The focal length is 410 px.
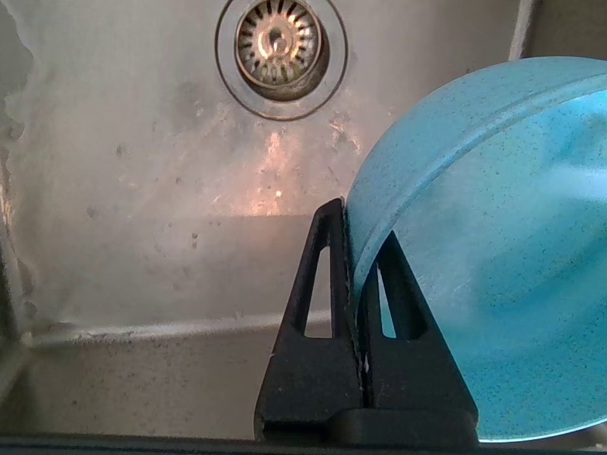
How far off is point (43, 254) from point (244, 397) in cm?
21.0

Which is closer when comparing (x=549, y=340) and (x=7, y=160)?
(x=549, y=340)

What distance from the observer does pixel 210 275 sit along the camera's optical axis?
41.1cm

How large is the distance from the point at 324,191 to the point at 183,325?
0.196 metres

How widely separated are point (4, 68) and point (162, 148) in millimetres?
125

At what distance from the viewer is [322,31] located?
37.7 cm

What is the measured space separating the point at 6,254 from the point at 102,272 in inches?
2.92

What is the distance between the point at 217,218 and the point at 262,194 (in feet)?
0.158

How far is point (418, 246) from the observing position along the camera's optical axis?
167mm

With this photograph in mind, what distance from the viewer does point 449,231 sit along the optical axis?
0.167m

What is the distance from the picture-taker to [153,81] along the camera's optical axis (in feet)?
1.141

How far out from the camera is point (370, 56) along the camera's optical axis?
0.395 metres

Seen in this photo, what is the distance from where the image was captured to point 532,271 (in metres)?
0.168

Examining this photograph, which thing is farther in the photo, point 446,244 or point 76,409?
point 76,409

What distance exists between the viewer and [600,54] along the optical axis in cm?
33.6

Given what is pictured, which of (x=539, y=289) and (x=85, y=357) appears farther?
(x=85, y=357)

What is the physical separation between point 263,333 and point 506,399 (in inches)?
11.88

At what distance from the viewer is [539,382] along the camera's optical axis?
5.83 inches

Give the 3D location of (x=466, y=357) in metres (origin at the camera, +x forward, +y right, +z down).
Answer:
(0.163, 0.065, 0.052)

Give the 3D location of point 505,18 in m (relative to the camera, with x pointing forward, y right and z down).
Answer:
(0.414, 0.203, -0.210)

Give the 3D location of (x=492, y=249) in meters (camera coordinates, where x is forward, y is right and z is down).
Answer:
(0.168, 0.077, 0.009)
